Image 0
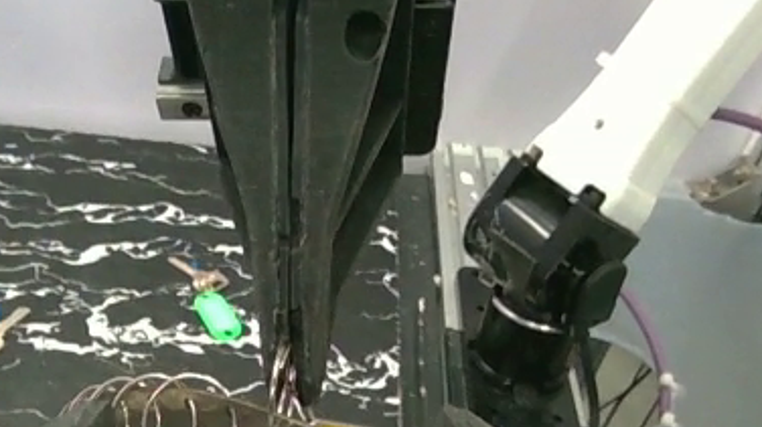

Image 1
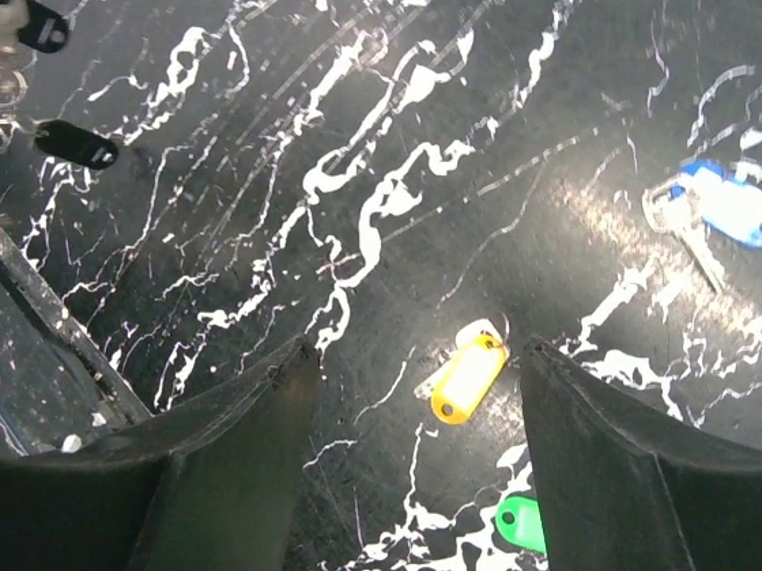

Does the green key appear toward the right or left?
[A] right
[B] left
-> [A]
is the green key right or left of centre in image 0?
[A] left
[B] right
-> [A]
